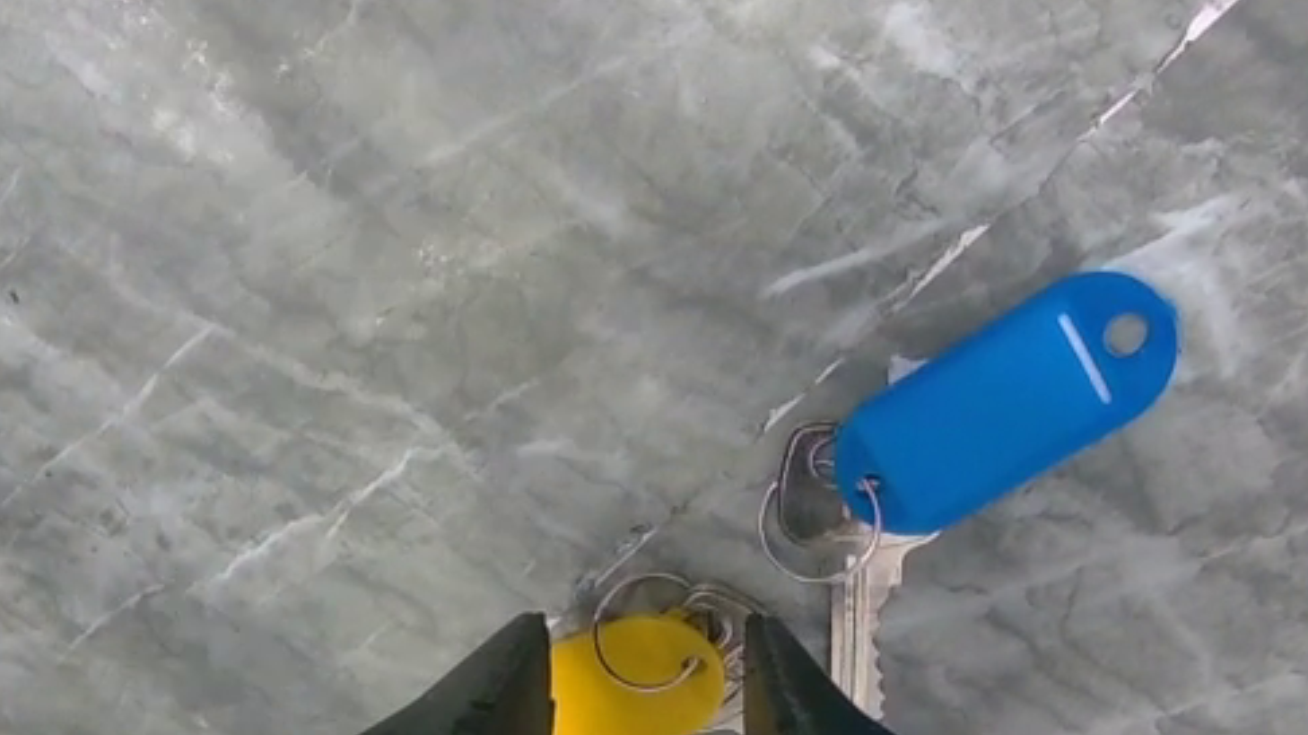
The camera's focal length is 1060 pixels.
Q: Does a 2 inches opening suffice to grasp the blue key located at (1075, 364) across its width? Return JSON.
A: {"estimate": true}
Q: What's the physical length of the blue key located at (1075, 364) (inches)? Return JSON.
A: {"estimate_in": 1.9}
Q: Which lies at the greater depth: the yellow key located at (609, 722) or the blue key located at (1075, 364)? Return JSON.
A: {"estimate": "yellow key"}
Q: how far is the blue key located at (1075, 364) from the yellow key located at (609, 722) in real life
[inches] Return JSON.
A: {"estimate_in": 3.3}
